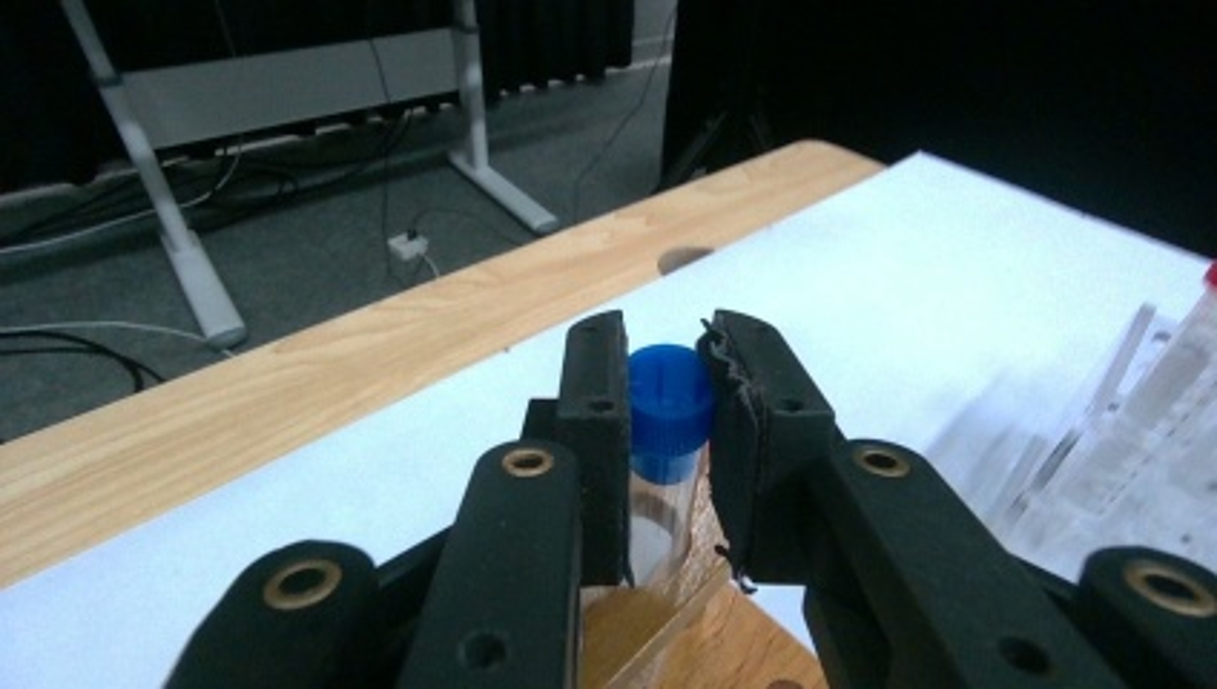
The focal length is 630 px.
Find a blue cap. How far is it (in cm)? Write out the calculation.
Position in the image: (670, 380)
Edges: (671, 345), (671, 483)
Apparent size = 483 - 345 = 138 px
True size ≈ 2.1 cm
Distance from the camera = focal length × true size / apparent size = 630 × 2.1 / 138 = 9.6 cm
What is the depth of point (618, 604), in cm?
10.1
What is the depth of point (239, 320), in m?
1.201
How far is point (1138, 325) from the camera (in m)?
0.216
